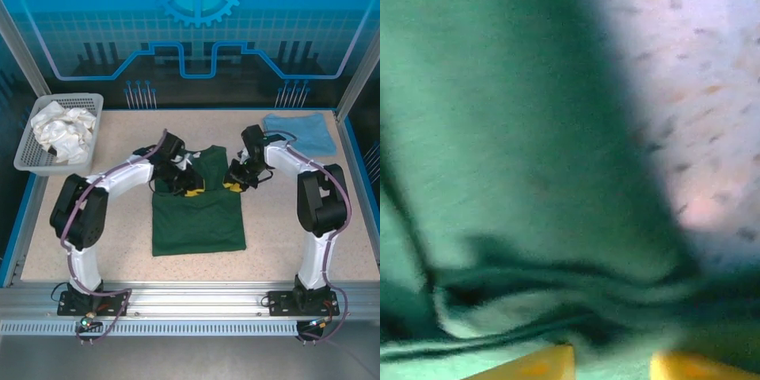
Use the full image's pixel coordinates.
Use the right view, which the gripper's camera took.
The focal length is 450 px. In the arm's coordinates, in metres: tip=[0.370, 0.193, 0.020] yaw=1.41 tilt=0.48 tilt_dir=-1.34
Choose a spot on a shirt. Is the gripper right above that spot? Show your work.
Shirt: at (471, 150)
Going straight down, the gripper lands at: (615, 366)
Error right in the picture ≈ -0.029 m
Error up in the picture ≈ 0.043 m
Picture right, in the arm's axes = (cos(yaw), sin(yaw)) = (cos(1.41), sin(1.41)) = (0.160, 0.987)
Picture up, in the arm's axes = (-sin(yaw), cos(yaw)) = (-0.987, 0.160)
Move = error right × picture right + error up × picture up = -0.029 × (0.160, 0.987) + 0.043 × (-0.987, 0.160) = (-0.047, -0.022) m
New position = tip + move = (0.370, 0.193) + (-0.047, -0.022) = (0.323, 0.171) m
Length of the move = √((-0.047)² + (-0.022)²) = 0.052 m
Lined up (within 0.02 m)? 0.052 ≥ 0.02, so no
